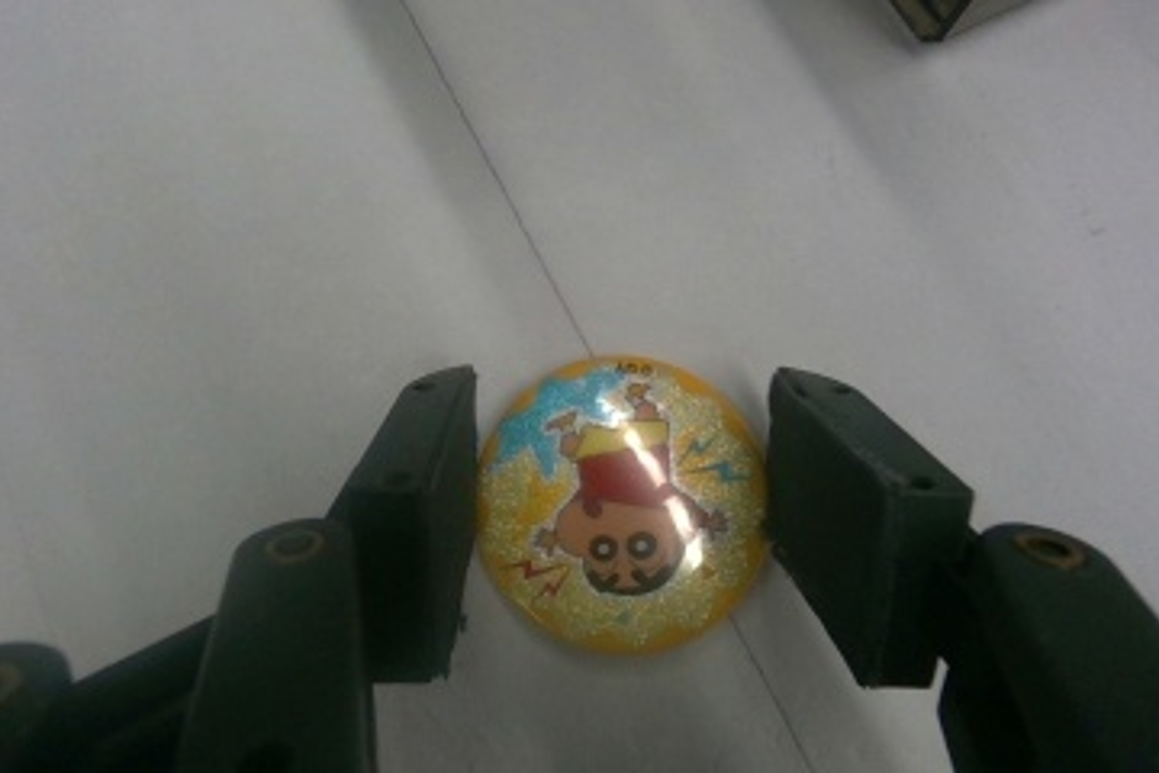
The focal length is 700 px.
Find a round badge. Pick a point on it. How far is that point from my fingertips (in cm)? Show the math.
Where the fingertips would meet: at (617, 426), depth ≈ 11.2 cm
Round badge: at (622, 487), depth ≈ 8.7 cm
Ahead = object depth - fingertip depth = 8.7 - 11.2 = -2.5 cm
Right of the fingertips ≈ -0.1 cm
Down from the fingertips ≈ 0.6 cm
Total distance = √(ahead² + right² + down²) = √((-2.5)² + (-0.1)² + 0.6²) = 2.6 cm
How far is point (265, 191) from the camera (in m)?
0.121
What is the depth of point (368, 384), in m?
0.113
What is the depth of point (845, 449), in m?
0.074
